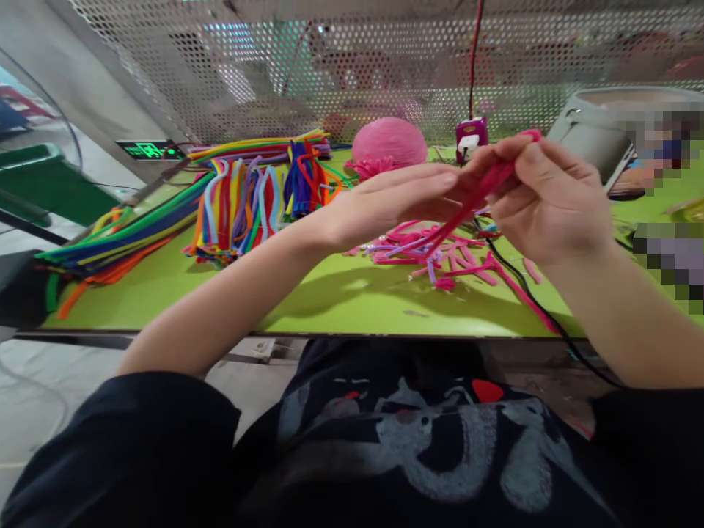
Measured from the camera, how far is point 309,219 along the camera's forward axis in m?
0.17

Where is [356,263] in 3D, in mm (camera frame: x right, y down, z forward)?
(8, -2, 325)

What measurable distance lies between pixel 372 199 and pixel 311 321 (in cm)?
19.6

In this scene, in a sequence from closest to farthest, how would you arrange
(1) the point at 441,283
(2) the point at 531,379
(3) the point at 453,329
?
(3) the point at 453,329 → (1) the point at 441,283 → (2) the point at 531,379

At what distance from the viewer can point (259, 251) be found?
182mm

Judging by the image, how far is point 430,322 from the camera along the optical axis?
250mm

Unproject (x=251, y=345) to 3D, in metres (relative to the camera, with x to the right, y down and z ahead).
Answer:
(-0.445, 0.485, 1.093)

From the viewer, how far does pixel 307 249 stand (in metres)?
0.17

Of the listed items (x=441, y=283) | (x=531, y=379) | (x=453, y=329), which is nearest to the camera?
(x=453, y=329)

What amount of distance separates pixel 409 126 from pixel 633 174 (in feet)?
1.24

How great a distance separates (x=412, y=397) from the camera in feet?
0.87

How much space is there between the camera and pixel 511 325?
0.760 feet

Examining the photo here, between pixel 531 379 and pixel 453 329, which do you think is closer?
pixel 453 329

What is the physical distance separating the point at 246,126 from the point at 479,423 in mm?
944

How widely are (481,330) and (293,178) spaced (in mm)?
449

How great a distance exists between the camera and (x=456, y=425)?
17.3cm

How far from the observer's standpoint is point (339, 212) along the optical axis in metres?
0.16

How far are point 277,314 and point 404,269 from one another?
0.17 m

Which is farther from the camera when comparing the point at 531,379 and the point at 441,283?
the point at 531,379

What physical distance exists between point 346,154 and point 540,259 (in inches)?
22.67

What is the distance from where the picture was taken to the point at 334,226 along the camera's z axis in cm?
15.8

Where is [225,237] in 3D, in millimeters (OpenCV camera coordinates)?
(-170, -48, 336)
